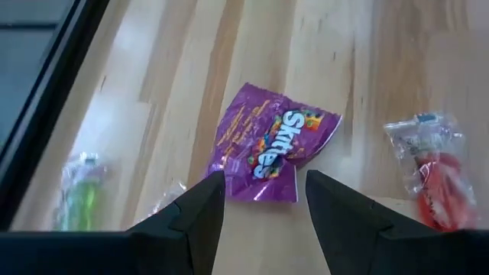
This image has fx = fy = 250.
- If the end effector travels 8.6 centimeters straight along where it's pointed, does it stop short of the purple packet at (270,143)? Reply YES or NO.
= NO
